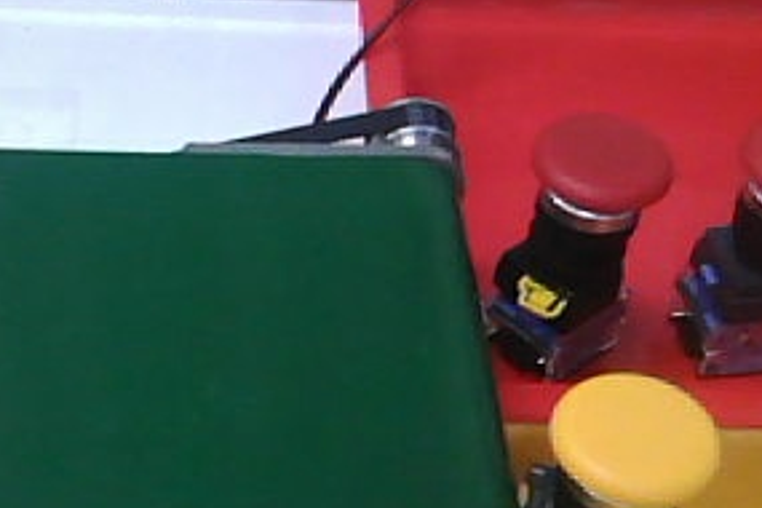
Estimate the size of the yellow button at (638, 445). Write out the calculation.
Physical size ≈ 3.5 cm
Edges: (589, 381), (682, 502)
Size in the image = √((682 - 589)² + (502 - 381)²) = 153 px
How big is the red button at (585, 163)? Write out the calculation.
Physical size ≈ 3.6 cm
Edges: (533, 163), (669, 163)
Size in the image = 669 - 533 = 136 px
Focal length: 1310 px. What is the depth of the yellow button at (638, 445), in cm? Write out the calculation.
Depth = focal length × physical size / size in the image = 1310 × 3.5 / 153 = 30.0 cm
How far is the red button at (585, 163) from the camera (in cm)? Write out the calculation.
Depth = focal length × physical size / size in the image = 1310 × 3.6 / 136 = 34.7 cm
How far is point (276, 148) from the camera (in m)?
0.370
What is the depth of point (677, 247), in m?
0.447
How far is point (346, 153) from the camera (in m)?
0.367
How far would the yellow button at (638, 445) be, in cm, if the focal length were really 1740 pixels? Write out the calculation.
Depth = focal length × physical size / size in the image = 1740 × 3.5 / 153 = 39.8 cm
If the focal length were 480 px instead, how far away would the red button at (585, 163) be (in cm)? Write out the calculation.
Depth = focal length × physical size / size in the image = 480 × 3.6 / 136 = 12.7 cm
